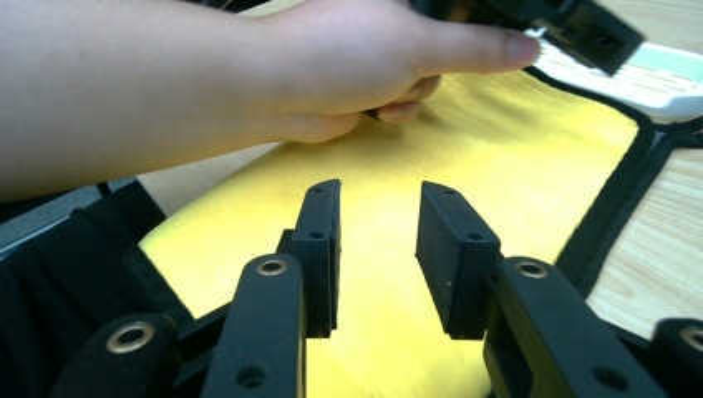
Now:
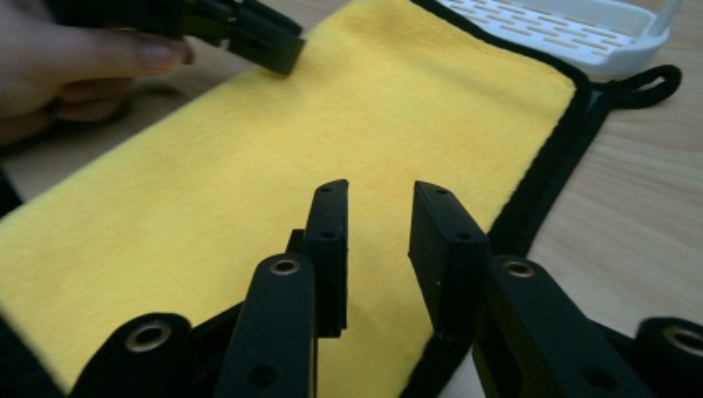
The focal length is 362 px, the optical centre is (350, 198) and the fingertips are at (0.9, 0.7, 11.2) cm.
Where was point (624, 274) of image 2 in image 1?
[692, 297]
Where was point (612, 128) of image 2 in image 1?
[676, 166]
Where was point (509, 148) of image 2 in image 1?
[578, 181]
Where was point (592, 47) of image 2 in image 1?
[654, 90]
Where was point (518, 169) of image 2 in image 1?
[587, 199]
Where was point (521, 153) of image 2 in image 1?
[589, 185]
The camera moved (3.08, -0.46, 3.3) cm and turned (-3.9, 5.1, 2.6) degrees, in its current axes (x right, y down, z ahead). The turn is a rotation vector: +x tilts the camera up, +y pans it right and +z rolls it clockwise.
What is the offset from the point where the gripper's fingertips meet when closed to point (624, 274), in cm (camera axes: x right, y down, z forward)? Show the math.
Match in image 1: (692, 297)
Lens distortion: small
Corrected for the turn = (692, 297) rotated by (3.9, -5.1, -2.6) degrees = (635, 251)
Parallax in y = 251 - 274 = -23 px
Pixels from centre = 251 - 198 = 53 px
Depth = (focal length × move down - pixels from centre × move ahead) / parallax = (362 × (-0.46) - 53 × 3.3) / (-23) = (-166.52 - 174.9) / (-23) = -341.42 / (-23) = 14.8 cm
Right of the camera = (x - centre x) × depth / focal length = (624 - 350) × 14.8 / 362 = 11.2 cm
Down from the camera = (y - centre y) × depth / focal length = (274 - 198) × 14.8 / 362 = 3.1 cm
Offset = (right, down, depth) - fingertips = (11.2, 3.1, 14.8) - (0.9, 0.7, 11.2) = (10.3, 2.4, 3.6) cm
Between the fingers? no
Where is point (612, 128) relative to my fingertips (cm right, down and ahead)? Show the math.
Match in image 1: (676, 166)
Lens distortion: small
Corrected for the turn = (676, 166) rotated by (3.9, -5.1, -2.6) degrees = (622, 131)
Parallax in x = 622 - 612 = 10 px
Pixels from centre = 622 - 350 = 272 px
Depth = (focal length × move right - pixels from centre × move ahead) / parallax = (362 × 3.08 - 272 × 3.3) / 10 = (1114.96 - 897.6) / 10 = 217.36 / 10 = 21.7 cm
Right of the camera ≈ 15.9 cm
Down from the camera ≈ -4.3 cm
Offset = (right, down, depth) - fingertips = (15.9, -4.3, 21.7) - (0.9, 0.7, 11.2) = (15.0, -5.0, 10.5) cm
Between the fingers? no
